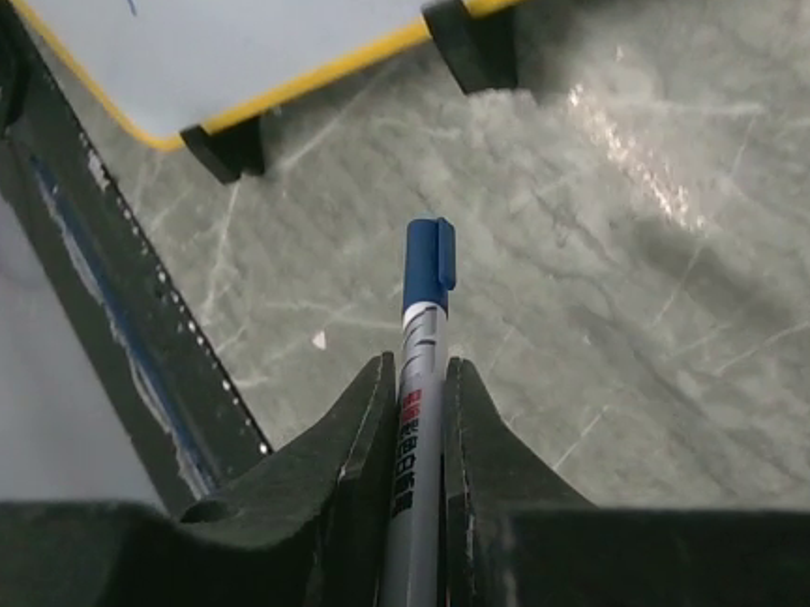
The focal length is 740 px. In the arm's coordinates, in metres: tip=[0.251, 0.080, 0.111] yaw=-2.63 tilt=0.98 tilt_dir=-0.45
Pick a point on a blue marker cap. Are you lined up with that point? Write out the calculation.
Blue marker cap: pixel (430, 280)
Going straight down, the gripper lands at: (421, 379)
Error right in the picture ≈ -0.020 m
Error up in the picture ≈ 0.017 m
Picture right, in the arm's axes = (cos(yaw), sin(yaw)) = (cos(-2.63), sin(-2.63)) = (-0.872, -0.490)
Picture up, in the arm's axes = (-sin(yaw), cos(yaw)) = (0.490, -0.872)
Move = error right * picture right + error up * picture up = -0.020 * (-0.872, -0.490) + 0.017 * (0.490, -0.872) = (0.026, -0.005) m
Goal = tip + move = (0.251, 0.080) + (0.026, -0.005) = (0.277, 0.075) m
Distance to move = sqrt(0.026^2 + (-0.005)^2) = 0.026 m
Lined up (within 0.02 m)? 0.026 >= 0.02, so no
